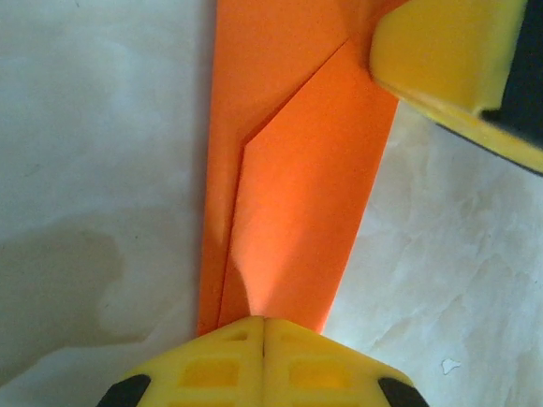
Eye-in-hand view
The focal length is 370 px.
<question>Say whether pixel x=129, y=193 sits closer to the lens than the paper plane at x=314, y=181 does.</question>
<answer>Yes.</answer>
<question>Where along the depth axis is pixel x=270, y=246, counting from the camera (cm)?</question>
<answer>9.2 cm.</answer>
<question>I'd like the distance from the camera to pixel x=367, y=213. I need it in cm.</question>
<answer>11.6 cm.</answer>
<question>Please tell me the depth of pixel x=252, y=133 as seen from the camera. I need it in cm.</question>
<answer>8.5 cm.</answer>
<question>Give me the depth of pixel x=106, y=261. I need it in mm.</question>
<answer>72 mm.</answer>
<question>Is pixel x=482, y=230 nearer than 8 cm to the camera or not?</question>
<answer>No.</answer>
